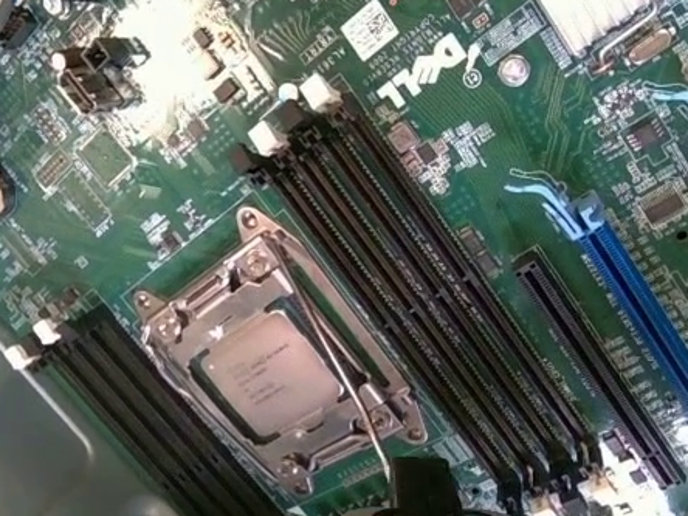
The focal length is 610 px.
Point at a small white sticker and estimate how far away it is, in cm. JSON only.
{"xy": [371, 30], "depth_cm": 16.9}
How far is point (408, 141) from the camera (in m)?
0.177
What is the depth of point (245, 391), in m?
0.219
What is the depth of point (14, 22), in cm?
18.7
